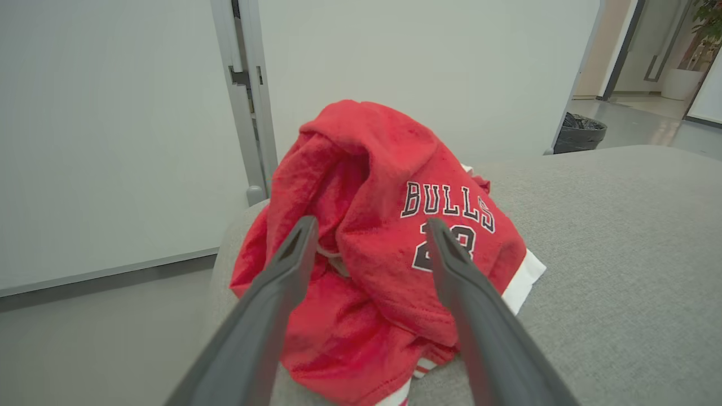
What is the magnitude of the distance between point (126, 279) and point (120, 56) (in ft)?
1.815

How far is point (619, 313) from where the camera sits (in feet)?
0.728

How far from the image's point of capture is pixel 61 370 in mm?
501

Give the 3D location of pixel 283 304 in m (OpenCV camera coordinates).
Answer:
(-0.021, 0.028, 0.076)

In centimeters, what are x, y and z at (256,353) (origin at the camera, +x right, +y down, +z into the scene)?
(-2.3, 3.3, 6.0)

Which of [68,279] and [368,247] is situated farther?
[68,279]

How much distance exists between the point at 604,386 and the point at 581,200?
10.89 inches

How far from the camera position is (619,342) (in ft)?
0.659

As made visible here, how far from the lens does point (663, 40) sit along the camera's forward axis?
2.839m

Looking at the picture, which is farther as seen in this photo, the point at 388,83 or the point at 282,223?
the point at 388,83

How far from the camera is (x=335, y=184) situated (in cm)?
16.5

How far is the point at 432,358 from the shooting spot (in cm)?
18.0

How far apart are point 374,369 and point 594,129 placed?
1.241 meters

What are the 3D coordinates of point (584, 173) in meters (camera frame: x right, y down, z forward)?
(0.376, -0.047, 0.453)

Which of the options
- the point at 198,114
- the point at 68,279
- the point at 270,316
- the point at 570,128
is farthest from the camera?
the point at 570,128

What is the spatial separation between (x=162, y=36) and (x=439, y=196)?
0.592 meters

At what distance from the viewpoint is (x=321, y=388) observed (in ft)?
0.506

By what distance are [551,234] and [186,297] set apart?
0.758 meters

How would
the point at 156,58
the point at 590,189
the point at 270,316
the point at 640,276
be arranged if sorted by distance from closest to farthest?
1. the point at 270,316
2. the point at 640,276
3. the point at 590,189
4. the point at 156,58

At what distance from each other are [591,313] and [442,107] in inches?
24.94

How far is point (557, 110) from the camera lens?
2.949ft

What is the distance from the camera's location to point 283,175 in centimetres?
16.5

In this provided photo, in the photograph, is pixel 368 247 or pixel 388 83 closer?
pixel 368 247
